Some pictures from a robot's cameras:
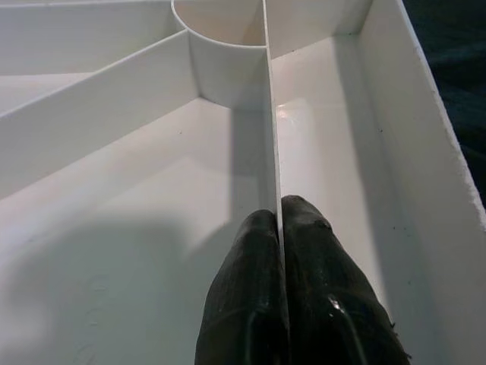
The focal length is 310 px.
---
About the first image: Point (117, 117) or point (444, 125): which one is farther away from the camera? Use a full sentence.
Seen from the camera, of point (117, 117) and point (444, 125) the further one is point (117, 117).
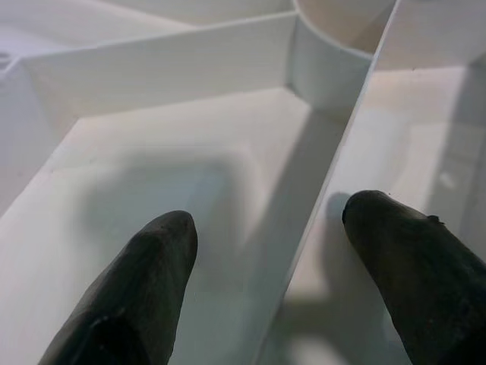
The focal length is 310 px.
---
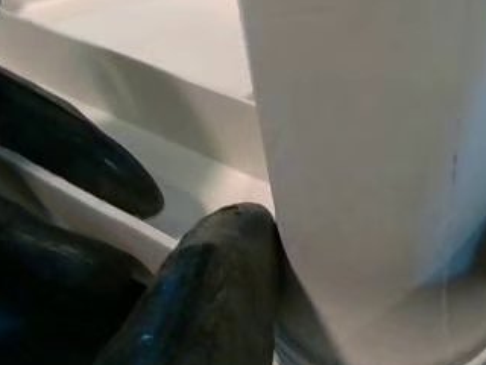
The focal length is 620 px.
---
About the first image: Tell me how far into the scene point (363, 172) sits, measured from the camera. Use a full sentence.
The camera is separated from point (363, 172) by 139 millimetres.
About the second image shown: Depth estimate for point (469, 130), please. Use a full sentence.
The image puts point (469, 130) at a depth of 123 millimetres.
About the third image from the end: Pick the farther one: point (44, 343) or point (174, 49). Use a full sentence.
Of point (44, 343) and point (174, 49), the camera is farther from point (174, 49).
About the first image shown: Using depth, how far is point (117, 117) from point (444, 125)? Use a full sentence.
The distance of point (117, 117) from point (444, 125) is about 134 millimetres.
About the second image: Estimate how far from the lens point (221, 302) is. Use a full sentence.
Point (221, 302) is at a depth of 99 millimetres.
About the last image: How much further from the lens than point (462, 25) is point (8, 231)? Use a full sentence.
Point (8, 231) is more remote from the camera than point (462, 25) by 82 millimetres.
